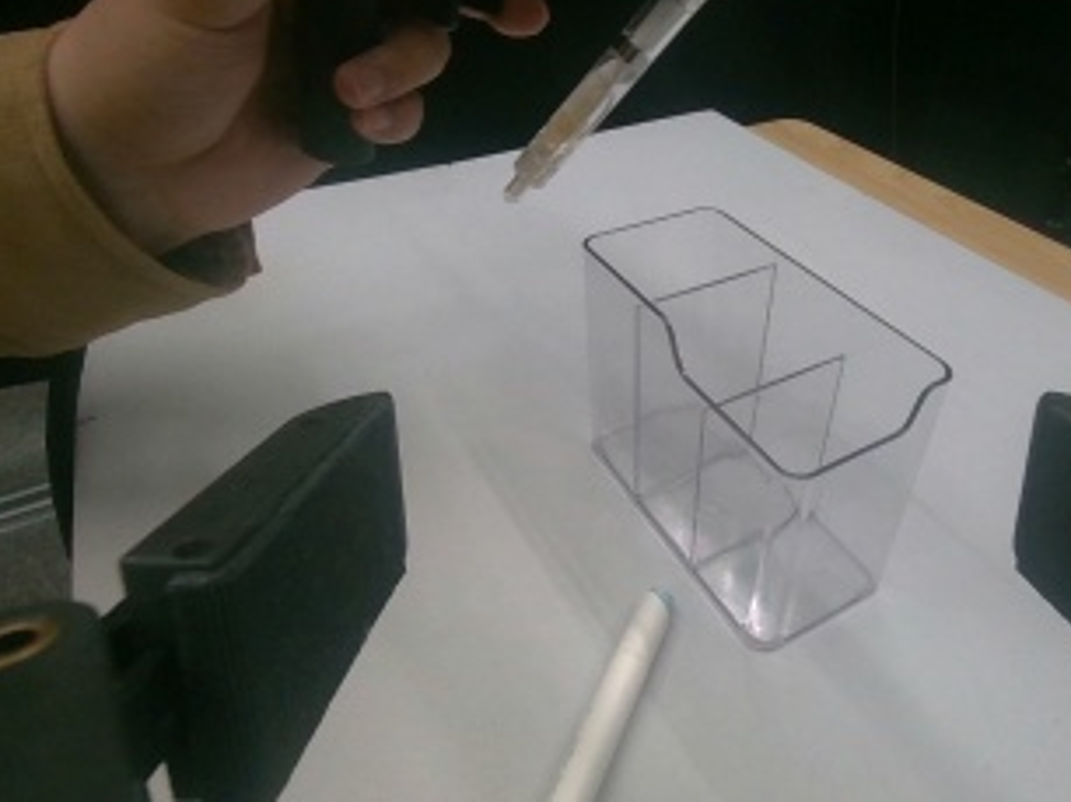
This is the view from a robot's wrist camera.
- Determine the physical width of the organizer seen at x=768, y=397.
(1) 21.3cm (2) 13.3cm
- 2
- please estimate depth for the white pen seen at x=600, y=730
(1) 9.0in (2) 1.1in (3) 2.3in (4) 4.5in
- 1
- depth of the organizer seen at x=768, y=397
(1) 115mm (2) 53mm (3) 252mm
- 3
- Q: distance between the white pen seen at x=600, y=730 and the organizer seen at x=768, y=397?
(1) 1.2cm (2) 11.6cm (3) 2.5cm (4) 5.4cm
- 2
